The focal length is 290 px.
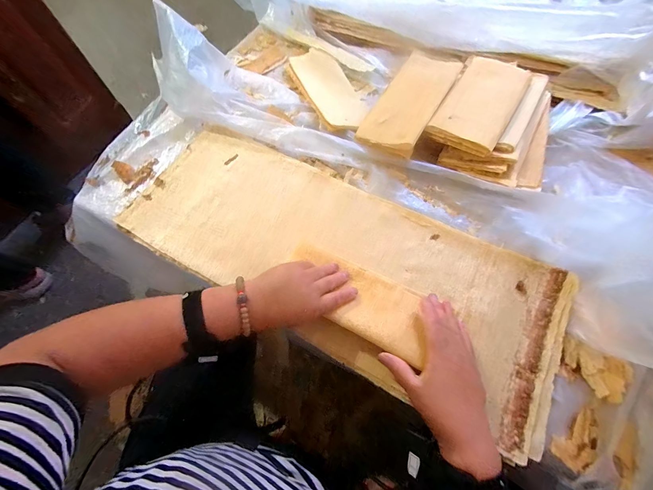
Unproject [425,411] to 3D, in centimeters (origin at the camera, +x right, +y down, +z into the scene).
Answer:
(11.7, 19.8, 34.3)

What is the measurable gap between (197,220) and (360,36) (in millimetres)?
588

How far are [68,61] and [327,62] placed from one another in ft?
3.06

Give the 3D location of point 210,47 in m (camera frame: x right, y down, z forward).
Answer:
(-0.245, -0.420, 0.614)

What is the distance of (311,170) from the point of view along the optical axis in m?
0.55

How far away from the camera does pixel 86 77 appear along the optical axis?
3.344 feet

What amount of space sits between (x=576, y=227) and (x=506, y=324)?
0.18m

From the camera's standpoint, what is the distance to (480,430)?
1.047 feet

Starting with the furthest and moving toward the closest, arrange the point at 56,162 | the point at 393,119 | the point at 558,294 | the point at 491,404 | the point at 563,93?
the point at 56,162 > the point at 563,93 > the point at 393,119 > the point at 558,294 > the point at 491,404

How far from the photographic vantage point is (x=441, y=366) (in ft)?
1.16

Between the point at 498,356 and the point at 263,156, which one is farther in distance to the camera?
the point at 263,156

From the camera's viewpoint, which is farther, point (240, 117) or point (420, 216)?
point (240, 117)

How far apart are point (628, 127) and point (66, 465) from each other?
95.9 centimetres

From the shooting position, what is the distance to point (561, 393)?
0.38 m

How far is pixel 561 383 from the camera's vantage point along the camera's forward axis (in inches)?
15.16

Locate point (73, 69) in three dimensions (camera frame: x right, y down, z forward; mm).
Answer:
(-855, -593, 978)

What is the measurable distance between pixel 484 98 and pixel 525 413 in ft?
1.73

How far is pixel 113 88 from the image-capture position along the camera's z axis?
1.54m

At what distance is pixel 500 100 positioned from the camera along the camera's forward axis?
546 millimetres

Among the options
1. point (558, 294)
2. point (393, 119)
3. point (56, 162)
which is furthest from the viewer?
point (56, 162)

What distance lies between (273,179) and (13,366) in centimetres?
40.3

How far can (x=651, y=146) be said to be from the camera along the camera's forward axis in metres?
0.57

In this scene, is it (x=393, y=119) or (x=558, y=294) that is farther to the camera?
(x=393, y=119)
